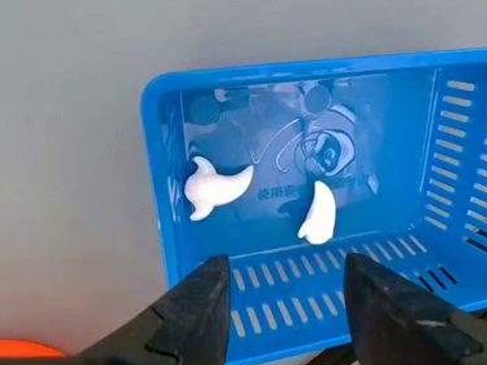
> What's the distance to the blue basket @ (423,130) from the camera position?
I'd estimate 21 cm.
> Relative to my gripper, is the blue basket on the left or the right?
Easy: right.
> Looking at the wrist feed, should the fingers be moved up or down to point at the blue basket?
It's up.
